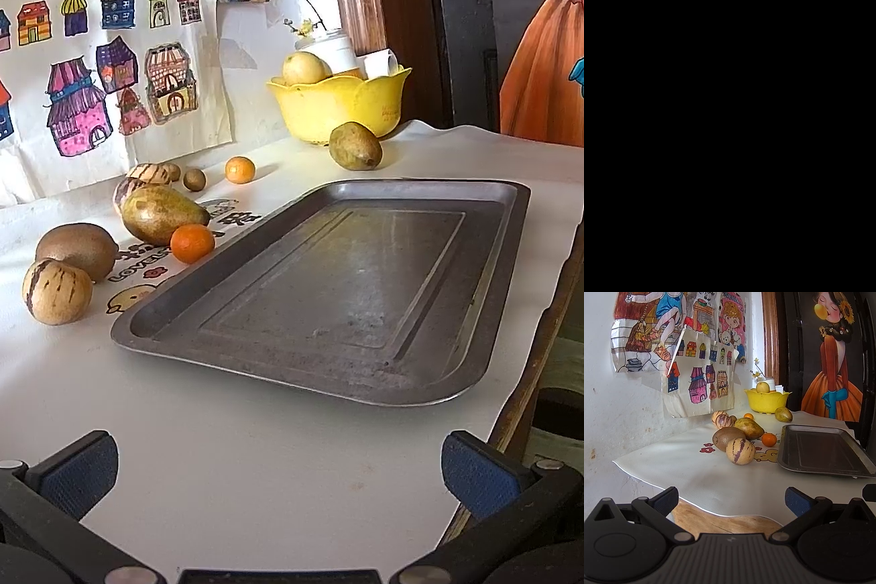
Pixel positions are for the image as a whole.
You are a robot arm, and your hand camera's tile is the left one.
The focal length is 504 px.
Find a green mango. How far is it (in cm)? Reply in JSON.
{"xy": [354, 146], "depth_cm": 51.6}
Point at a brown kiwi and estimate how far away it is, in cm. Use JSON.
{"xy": [78, 250], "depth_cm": 33.7}
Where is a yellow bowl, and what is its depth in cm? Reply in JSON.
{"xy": [338, 103], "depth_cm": 59.8}
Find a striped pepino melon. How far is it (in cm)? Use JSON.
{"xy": [58, 292], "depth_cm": 29.0}
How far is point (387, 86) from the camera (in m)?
0.599
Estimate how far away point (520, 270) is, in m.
0.285
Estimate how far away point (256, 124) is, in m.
0.711
